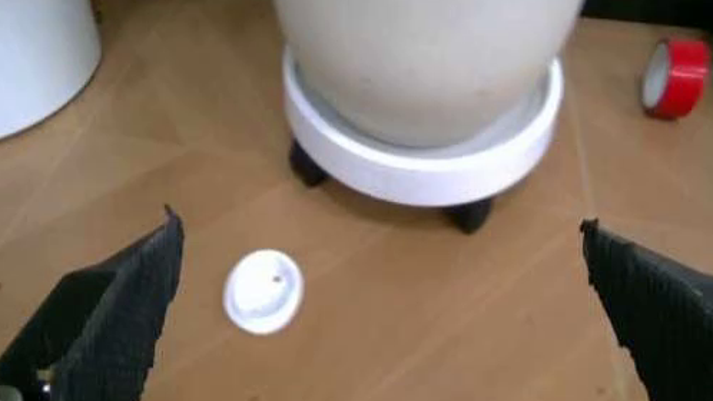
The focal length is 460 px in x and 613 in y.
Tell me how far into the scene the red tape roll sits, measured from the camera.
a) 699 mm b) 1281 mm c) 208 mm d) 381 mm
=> a)
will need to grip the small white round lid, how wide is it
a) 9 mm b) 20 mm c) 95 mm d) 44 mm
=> c)
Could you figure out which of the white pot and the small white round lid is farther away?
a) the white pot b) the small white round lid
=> b)
